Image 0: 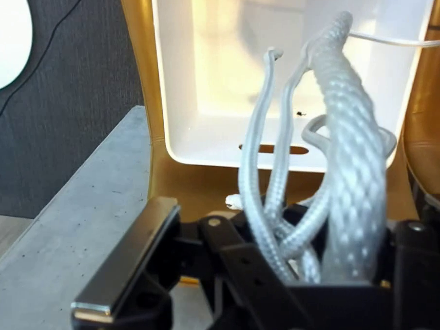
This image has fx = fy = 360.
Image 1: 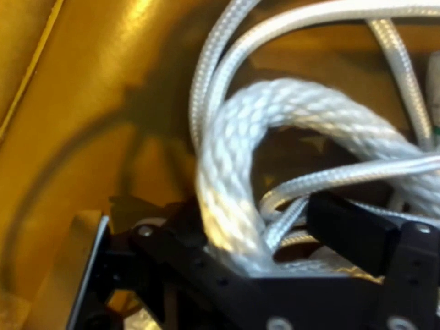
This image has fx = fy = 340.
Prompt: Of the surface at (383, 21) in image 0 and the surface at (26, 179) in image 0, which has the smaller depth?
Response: the surface at (383, 21) in image 0

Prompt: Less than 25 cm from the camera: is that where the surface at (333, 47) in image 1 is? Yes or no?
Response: yes

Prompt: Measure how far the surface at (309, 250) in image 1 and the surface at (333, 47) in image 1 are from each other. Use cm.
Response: around 8.8 cm

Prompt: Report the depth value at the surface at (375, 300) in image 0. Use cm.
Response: around 9.2 cm

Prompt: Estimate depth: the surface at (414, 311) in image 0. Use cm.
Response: around 7.8 cm

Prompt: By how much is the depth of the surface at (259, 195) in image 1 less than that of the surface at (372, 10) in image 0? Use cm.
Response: 36.2 cm

